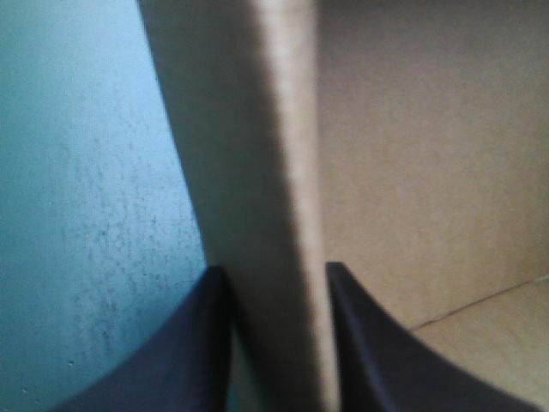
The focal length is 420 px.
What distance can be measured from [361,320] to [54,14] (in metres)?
0.435

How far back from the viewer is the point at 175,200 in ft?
1.209

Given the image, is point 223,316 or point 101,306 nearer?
point 223,316

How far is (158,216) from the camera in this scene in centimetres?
35.7

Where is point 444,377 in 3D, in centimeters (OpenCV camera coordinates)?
(2.7, 3.0, 6.6)

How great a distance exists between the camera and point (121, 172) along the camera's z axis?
36.4 cm

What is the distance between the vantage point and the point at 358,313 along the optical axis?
0.088 metres

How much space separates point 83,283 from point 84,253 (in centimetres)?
2.3

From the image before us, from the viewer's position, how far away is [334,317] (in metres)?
0.095

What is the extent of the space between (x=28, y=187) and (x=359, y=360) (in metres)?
0.331

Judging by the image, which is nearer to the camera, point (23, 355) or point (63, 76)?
point (23, 355)

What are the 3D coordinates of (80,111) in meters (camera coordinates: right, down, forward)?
(-0.167, -0.065, 0.374)

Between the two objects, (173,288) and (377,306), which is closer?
(377,306)

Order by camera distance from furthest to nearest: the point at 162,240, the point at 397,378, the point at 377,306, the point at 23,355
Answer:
the point at 162,240
the point at 23,355
the point at 377,306
the point at 397,378

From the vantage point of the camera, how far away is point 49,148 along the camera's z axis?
0.352m

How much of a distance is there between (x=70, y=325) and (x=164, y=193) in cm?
12.3

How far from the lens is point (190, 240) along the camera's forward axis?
0.358 meters

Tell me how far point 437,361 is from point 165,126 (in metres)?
0.358

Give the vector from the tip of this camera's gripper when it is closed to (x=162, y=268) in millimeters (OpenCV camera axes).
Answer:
(-89, 35, 221)

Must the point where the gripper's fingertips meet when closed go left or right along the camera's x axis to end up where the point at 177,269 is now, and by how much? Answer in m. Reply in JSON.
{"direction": "left", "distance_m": 0.078}

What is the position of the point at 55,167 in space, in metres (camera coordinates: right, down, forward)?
(-0.175, -0.014, 0.347)

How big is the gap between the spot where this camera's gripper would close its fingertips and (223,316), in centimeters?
2.3

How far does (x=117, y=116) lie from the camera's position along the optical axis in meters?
0.384

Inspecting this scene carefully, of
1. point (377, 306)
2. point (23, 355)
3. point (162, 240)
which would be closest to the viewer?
point (377, 306)

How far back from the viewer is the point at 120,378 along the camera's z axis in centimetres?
6.8

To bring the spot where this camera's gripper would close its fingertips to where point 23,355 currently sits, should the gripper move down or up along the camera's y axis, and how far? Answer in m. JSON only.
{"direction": "down", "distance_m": 0.084}

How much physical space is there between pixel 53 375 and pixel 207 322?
262mm
